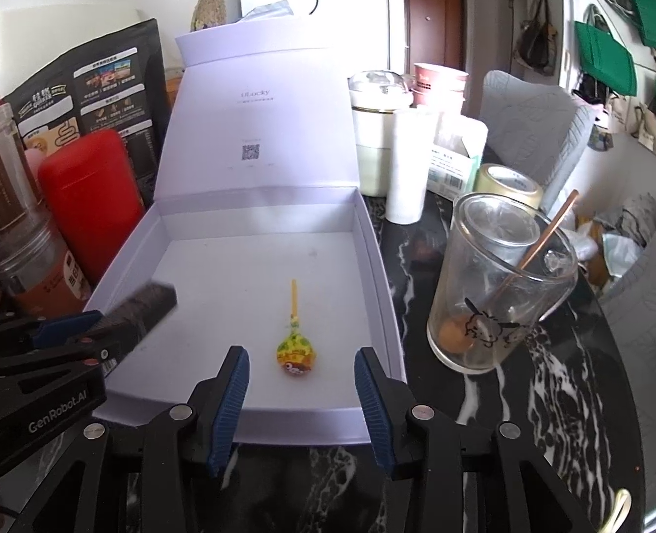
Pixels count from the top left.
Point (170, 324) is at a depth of 23.3 centimeters.
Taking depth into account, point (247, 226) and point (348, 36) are 78.6 centimeters apart.
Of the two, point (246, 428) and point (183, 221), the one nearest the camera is point (246, 428).
